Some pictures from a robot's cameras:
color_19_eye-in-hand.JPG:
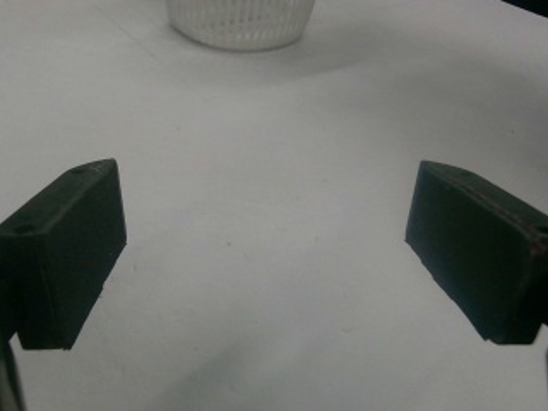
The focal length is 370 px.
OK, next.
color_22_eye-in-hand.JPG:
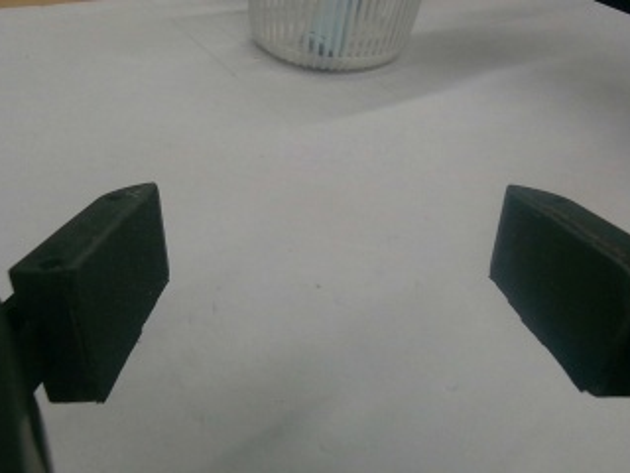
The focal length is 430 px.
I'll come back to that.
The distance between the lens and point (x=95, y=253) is 7.2 centimeters.
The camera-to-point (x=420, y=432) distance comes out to 14.0 centimeters.
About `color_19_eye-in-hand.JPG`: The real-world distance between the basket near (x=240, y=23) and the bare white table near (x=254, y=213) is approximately 17.2 centimeters.
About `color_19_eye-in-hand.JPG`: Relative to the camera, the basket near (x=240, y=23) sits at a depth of 28.1 centimeters.
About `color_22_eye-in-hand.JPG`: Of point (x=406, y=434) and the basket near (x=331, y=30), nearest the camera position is point (x=406, y=434).
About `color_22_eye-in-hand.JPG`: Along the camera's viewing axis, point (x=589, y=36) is 45.7 centimeters out.
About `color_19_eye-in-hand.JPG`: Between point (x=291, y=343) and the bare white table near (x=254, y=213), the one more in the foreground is point (x=291, y=343).
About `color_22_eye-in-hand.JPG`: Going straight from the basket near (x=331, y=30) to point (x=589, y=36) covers 33.9 centimeters.
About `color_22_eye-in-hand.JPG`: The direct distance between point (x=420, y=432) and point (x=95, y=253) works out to 11.6 centimeters.
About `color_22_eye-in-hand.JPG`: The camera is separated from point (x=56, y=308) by 6.7 centimeters.
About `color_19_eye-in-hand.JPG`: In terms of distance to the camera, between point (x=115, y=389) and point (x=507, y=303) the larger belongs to point (x=115, y=389).
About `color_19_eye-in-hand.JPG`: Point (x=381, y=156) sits 23.9 centimeters from the camera.
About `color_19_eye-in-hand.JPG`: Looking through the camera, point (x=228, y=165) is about 20.7 centimeters away.
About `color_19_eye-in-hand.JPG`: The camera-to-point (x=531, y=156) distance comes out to 27.4 centimeters.
